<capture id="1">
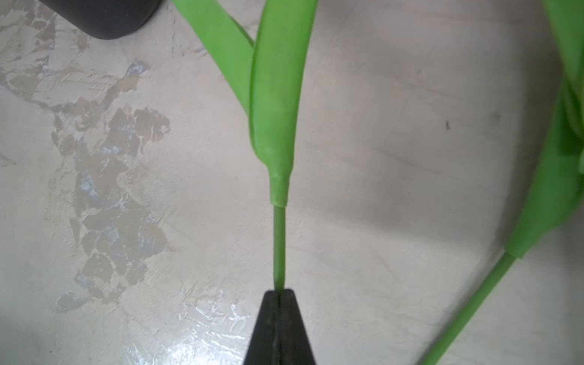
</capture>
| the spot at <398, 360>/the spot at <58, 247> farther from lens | The spot at <58, 247>. |
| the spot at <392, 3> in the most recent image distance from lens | 17cm. |
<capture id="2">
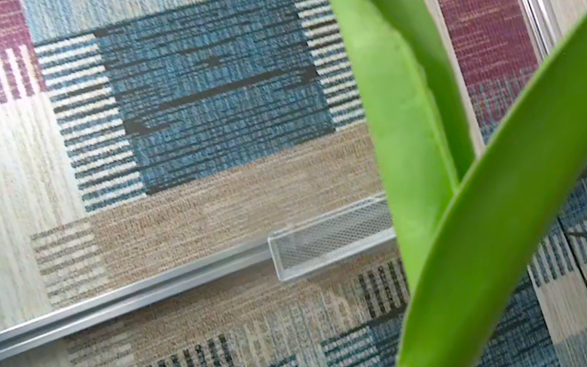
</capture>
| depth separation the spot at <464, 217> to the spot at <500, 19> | 67cm. |
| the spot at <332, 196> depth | 74cm. |
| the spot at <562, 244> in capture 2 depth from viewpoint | 72cm. |
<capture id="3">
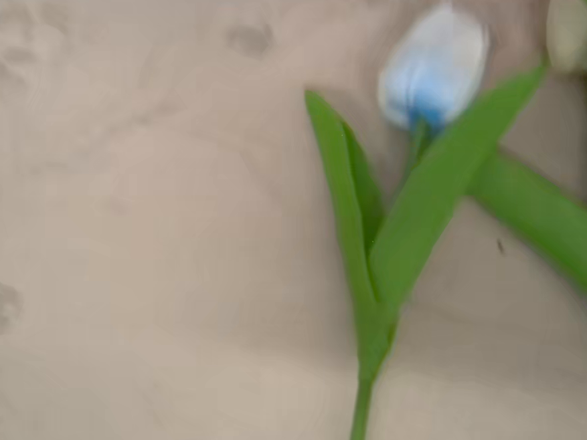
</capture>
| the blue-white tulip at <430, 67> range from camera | 16cm. |
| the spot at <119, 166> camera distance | 20cm. |
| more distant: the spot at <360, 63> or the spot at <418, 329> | The spot at <360, 63>. |
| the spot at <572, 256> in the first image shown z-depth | 14cm. |
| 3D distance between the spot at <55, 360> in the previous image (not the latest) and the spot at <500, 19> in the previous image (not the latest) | 74cm. |
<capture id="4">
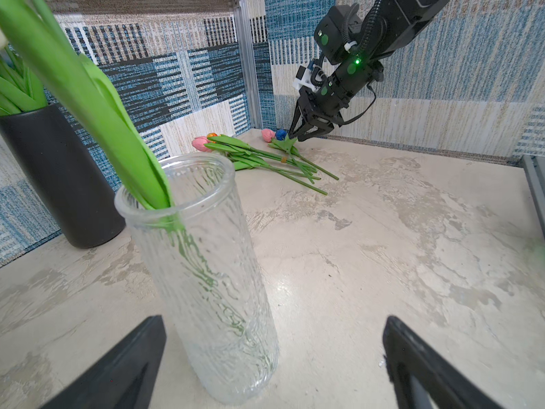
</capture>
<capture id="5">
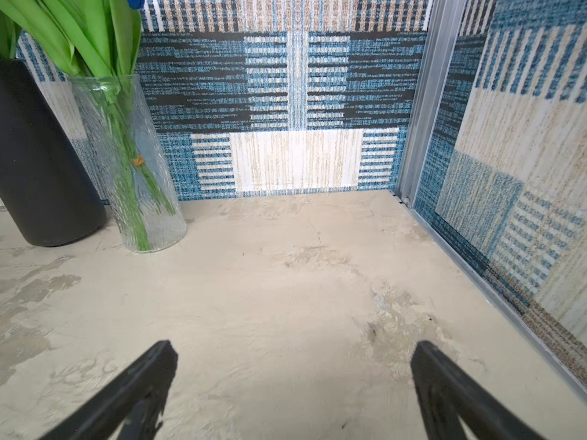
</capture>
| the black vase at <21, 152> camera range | 29cm. |
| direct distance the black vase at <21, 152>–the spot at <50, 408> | 27cm. |
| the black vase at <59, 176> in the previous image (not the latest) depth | 34cm. |
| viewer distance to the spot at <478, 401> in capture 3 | 16cm. |
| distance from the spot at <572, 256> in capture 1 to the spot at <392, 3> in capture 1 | 17cm. |
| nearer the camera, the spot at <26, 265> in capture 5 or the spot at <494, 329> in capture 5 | The spot at <494, 329> in capture 5. |
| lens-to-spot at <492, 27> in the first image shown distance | 15cm. |
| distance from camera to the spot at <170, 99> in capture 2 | 75cm. |
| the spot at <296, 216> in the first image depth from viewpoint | 17cm. |
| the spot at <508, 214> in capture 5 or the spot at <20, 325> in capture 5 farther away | The spot at <508, 214> in capture 5. |
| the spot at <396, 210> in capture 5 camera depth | 43cm. |
